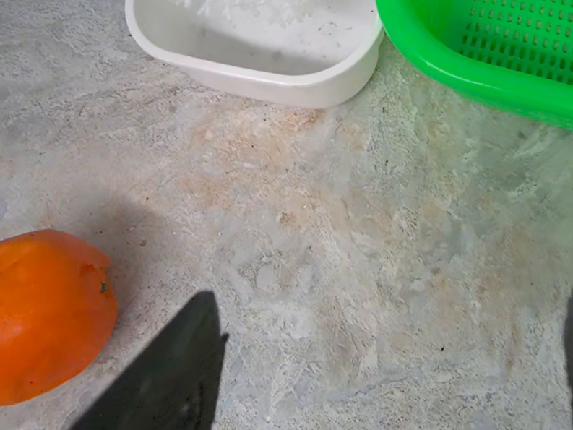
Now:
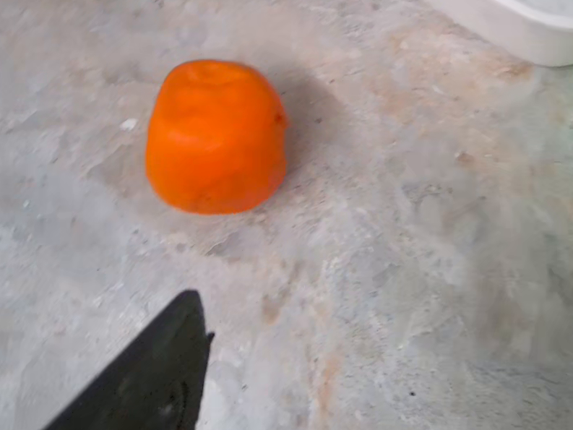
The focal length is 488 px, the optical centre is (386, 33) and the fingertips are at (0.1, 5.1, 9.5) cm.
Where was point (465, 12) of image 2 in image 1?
[248, 89]
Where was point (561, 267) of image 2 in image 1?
[386, 277]
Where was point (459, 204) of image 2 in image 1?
[291, 262]
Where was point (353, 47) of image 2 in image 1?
[161, 156]
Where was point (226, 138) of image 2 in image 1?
[26, 319]
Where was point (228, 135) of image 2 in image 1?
[28, 315]
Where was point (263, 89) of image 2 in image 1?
[60, 248]
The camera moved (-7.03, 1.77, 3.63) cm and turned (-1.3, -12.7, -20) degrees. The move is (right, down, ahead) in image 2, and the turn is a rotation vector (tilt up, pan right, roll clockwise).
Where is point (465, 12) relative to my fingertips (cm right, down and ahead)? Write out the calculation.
Match in image 1: (248, 89)
Lens distortion: small
Without the rotation = (248, 89) rotated by (1.3, 12.7, 20) degrees = (349, 46)
Parallax in x = 349 - 465 = -116 px
Pixels from centre = 349 - 386 = -37 px
Depth = (focal length * move right - pixels from centre * move ahead) / parallax = (488 * (-7.03) - (-37) * 3.63) / (-116) = (-3430.64 - (-134.31)) / (-116) = -3296.33 / (-116) = 28.4 cm
Right of the camera = (x - centre x) * depth / focal length = (465 - 386) * 28.4 / 488 = 4.6 cm
Down from the camera = (y - centre y) * depth / focal length = (12 - 33) * 28.4 / 488 = -1.2 cm
Offset = (right, down, depth) - fingertips = (4.6, -1.2, 28.4) - (0.1, 5.1, 9.5) = (4.5, -6.3, 18.9) cm
Between the fingers? no
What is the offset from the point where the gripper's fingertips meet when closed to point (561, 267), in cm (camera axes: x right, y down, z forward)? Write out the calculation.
Match in image 1: (386, 277)
Lens distortion: small
Without the rotation = (386, 277) rotated by (1.3, 12.7, 20) degrees = (411, 269)
Parallax in x = 411 - 561 = -150 px
Pixels from centre = 411 - 386 = 25 px
Depth = (focal length * move right - pixels from centre * move ahead) / parallax = (488 * (-7.03) - 25 * 3.63) / (-150) = (-3430.64 - 90.75) / (-150) = -3521.39 / (-150) = 23.5 cm
Right of the camera ≈ 8.5 cm
Down from the camera ≈ 10.5 cm
Offset = (right, down, depth) - fingertips = (8.5, 10.5, 23.5) - (0.1, 5.1, 9.5) = (8.4, 5.4, 14.0) cm
Between the fingers? no
